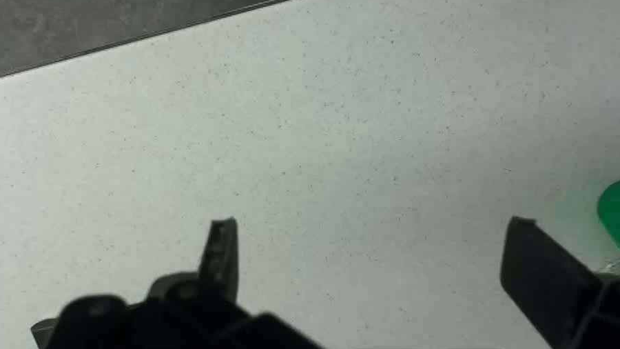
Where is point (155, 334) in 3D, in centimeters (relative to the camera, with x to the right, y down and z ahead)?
(-3.4, 3.6, 10.9)

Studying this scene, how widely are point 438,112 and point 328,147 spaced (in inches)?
3.99

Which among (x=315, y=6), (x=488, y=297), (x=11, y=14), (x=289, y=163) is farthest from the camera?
(x=11, y=14)

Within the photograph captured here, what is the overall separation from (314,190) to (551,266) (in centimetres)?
34.7

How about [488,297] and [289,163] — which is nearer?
[289,163]

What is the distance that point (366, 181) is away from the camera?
0.48 m

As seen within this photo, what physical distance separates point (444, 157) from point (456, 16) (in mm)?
122

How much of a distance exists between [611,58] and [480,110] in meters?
0.11

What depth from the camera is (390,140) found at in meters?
0.46

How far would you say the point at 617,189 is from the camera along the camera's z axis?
0.46 metres

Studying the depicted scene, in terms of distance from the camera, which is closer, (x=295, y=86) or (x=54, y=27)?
(x=295, y=86)

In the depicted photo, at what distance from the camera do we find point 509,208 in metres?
0.48

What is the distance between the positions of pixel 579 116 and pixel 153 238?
0.41m

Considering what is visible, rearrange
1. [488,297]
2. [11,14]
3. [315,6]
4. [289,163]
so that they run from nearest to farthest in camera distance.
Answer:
1. [315,6]
2. [289,163]
3. [488,297]
4. [11,14]

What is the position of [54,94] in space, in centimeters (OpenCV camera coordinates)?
(-23.7, -7.4, 45.2)

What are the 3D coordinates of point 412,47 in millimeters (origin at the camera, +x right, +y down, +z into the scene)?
(87, -108, 440)

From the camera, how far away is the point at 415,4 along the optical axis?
0.43 meters

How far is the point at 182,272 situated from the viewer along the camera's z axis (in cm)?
50.5

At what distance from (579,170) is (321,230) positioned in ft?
0.78

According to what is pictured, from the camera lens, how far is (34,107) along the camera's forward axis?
45.5 centimetres

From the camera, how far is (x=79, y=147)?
0.47 meters

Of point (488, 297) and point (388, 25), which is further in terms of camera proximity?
point (488, 297)

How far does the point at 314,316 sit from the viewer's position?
0.52 meters
